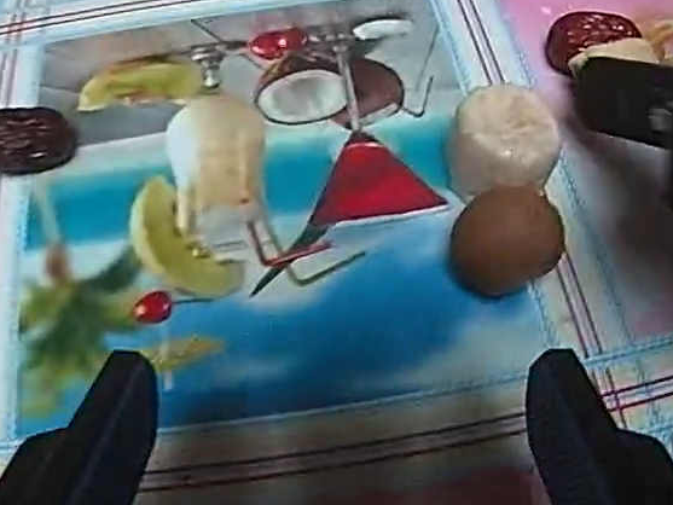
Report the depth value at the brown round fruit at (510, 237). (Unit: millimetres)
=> 156 mm
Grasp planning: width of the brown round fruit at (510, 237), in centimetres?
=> 2.6 cm
